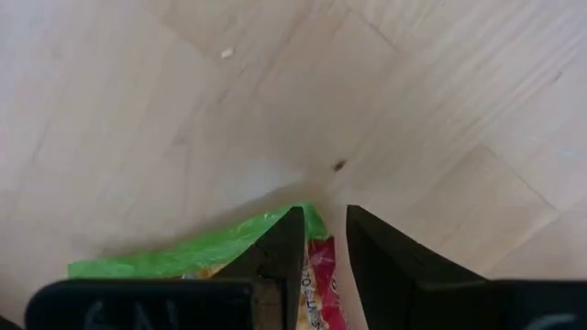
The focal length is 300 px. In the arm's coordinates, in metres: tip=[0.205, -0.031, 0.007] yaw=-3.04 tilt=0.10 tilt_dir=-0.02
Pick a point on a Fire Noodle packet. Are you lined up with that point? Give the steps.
Fire Noodle packet: at (198, 257)
Spot straight below the gripper: (323, 200)
Offset right in the image ≈ -0.054 m
Offset up in the image ≈ -0.028 m
Image right, in the arm's axes = (cos(yaw), sin(yaw)) = (cos(-3.04), sin(-3.04)) = (-0.995, -0.101)
Image up, in the arm's axes = (-sin(yaw), cos(yaw)) = (0.101, -0.995)
Move = offset right × image right + offset up × image up = -0.054 × (-0.995, -0.101) + (-0.028) × (0.101, -0.995) = (0.051, 0.033) m
Target = tip + move = (0.205, -0.031) + (0.051, 0.033) = (0.256, 0.002) m
Distance to move = √(0.051² + 0.033²) = 0.061 m
Lined up (within 0.02 m)? 0.061 ≥ 0.02, so no
